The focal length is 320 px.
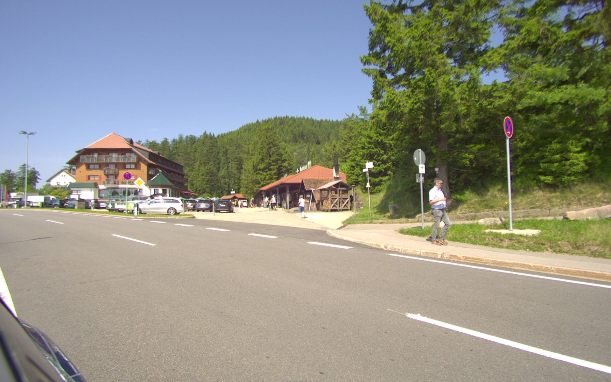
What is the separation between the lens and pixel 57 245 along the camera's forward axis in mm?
9801

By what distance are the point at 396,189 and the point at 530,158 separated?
9.98 meters

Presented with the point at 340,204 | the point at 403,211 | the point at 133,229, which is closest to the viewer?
the point at 133,229

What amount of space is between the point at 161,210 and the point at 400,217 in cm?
1920

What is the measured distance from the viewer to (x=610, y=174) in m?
12.2

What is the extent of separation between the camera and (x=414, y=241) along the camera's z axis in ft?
29.9

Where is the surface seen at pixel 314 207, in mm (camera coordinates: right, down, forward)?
(1577, 1914, 35278)

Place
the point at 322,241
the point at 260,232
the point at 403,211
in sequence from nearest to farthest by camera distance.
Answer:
1. the point at 322,241
2. the point at 260,232
3. the point at 403,211

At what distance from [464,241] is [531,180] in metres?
7.31

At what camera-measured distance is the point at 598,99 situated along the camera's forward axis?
1246 centimetres

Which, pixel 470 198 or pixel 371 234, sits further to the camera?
pixel 470 198

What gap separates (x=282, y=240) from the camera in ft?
33.2

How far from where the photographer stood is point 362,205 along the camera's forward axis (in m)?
25.7

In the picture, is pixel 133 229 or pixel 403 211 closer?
pixel 133 229

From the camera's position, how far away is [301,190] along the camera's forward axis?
3791 centimetres

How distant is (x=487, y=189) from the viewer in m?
15.2

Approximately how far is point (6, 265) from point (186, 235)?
4.97 m

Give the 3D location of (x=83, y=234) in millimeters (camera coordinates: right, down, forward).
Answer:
(-8642, 1723, 12610)

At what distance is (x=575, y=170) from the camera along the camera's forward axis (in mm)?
12429

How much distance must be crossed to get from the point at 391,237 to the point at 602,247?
488cm

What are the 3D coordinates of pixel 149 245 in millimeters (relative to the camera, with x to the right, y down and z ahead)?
(-4458, 1583, 9365)

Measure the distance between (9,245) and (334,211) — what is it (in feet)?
80.3

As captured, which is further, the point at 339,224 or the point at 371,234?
the point at 339,224
